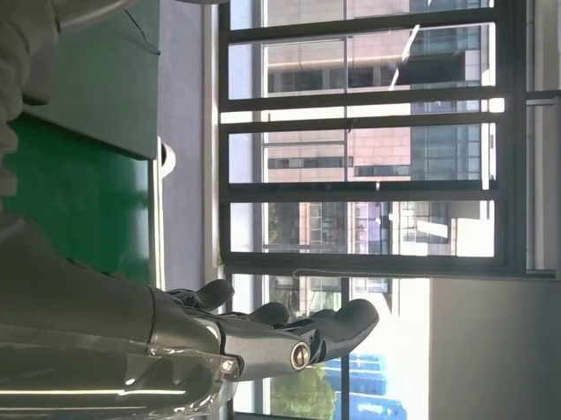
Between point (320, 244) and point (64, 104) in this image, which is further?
point (320, 244)

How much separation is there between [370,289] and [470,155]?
2.840ft

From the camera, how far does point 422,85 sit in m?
2.006

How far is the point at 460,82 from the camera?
195.6 centimetres

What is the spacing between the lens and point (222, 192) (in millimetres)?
2202

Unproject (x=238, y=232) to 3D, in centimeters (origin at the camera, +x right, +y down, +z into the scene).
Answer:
(-24.3, 13.1, 220.4)

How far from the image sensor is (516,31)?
6.141 ft

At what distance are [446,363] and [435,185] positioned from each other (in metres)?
0.901

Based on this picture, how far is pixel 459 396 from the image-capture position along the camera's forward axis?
1.837 meters

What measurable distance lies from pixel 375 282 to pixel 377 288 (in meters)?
0.034

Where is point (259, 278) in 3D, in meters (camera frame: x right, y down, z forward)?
(-0.121, 0.403, 2.204)

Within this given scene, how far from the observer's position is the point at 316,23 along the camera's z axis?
2150 mm

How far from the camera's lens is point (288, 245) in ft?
7.087

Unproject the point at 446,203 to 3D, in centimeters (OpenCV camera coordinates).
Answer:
(85.9, -3.3, 196.1)

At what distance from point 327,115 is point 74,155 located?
1822 millimetres

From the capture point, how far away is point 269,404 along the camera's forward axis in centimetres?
216.8

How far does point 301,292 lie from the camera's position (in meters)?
2.148

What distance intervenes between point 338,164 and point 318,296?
0.745 meters

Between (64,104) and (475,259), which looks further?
(475,259)

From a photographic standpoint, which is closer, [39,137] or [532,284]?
[39,137]

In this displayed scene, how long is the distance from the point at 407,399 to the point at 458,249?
836 millimetres
